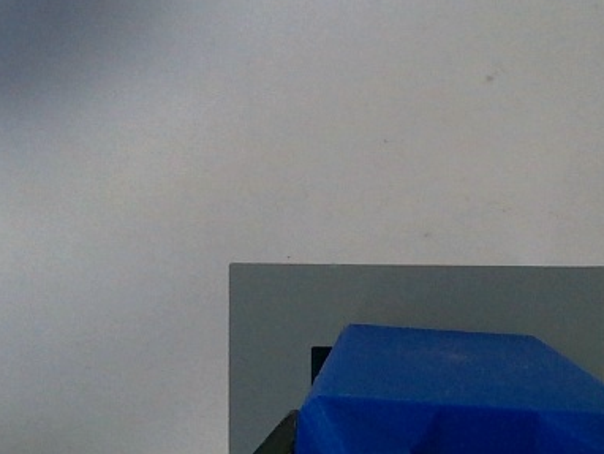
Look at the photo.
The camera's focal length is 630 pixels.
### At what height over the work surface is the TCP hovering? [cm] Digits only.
12.3

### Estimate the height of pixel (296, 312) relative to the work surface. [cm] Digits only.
8.2

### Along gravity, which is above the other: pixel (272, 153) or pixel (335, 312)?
pixel (335, 312)

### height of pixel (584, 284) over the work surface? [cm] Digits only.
8.2

